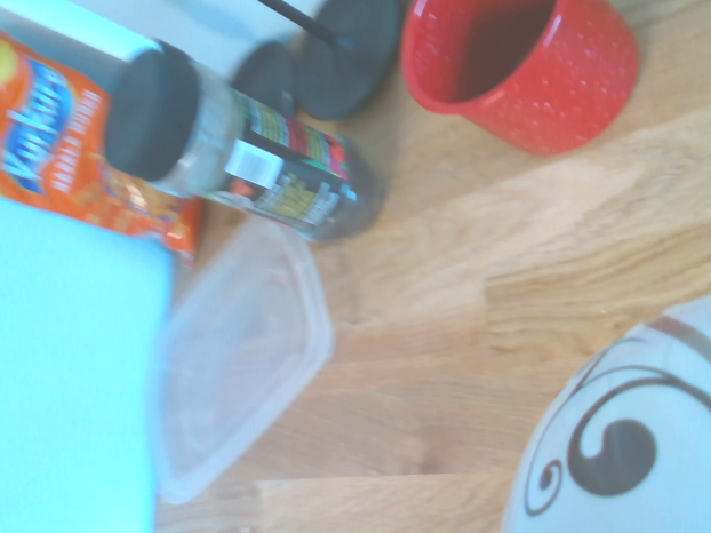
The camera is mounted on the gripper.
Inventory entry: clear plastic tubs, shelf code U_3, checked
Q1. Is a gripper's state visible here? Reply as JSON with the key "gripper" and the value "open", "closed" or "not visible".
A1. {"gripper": "not visible"}

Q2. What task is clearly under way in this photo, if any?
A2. none that can be made out

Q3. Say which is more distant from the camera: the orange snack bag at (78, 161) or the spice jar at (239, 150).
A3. the orange snack bag

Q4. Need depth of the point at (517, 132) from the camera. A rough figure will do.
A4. roughly 33 centimetres

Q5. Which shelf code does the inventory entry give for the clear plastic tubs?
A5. The shelf code given for the tubs is U_3.

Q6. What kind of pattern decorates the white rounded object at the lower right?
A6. dark curling swirls

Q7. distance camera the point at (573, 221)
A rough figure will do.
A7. roughly 35 centimetres

